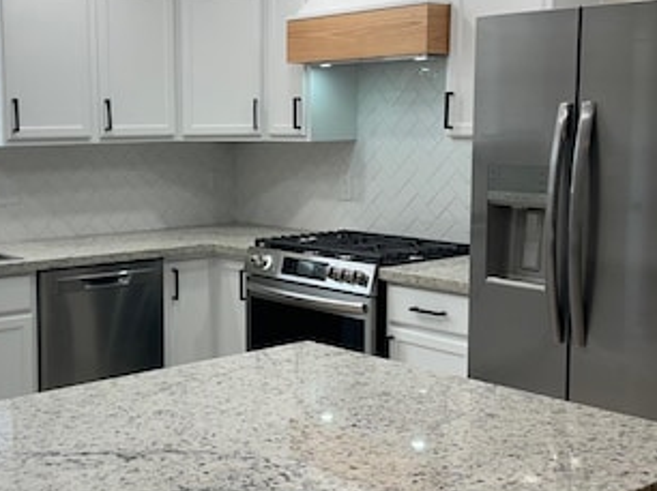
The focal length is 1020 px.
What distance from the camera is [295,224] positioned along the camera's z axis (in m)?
5.10

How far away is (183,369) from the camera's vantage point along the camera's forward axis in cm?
212

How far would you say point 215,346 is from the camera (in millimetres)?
4558

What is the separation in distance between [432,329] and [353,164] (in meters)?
1.30

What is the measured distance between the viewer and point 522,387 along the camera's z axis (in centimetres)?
335

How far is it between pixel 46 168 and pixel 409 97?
170 cm

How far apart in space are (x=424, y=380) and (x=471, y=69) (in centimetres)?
209

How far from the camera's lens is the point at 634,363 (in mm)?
3070

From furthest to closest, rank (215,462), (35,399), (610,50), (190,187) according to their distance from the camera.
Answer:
(190,187) > (610,50) > (35,399) > (215,462)

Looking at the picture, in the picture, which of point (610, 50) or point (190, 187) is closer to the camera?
point (610, 50)

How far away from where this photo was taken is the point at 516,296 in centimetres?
331

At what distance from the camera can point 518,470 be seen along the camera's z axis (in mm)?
1543

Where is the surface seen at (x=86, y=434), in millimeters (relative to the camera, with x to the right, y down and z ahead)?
(-405, 317, 1672)

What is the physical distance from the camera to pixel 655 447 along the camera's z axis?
5.50 ft

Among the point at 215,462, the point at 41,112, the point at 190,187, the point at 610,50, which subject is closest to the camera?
the point at 215,462

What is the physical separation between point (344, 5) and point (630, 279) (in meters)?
1.76

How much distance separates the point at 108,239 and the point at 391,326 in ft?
5.25

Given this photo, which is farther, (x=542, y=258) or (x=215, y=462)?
(x=542, y=258)

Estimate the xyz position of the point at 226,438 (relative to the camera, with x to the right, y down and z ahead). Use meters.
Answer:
(-0.17, 0.32, 1.66)

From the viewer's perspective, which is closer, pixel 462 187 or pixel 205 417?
pixel 205 417

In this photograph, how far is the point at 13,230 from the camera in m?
4.56

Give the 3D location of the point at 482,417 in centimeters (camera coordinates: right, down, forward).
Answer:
(26, 30, 181)

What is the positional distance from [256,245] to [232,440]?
2.66m
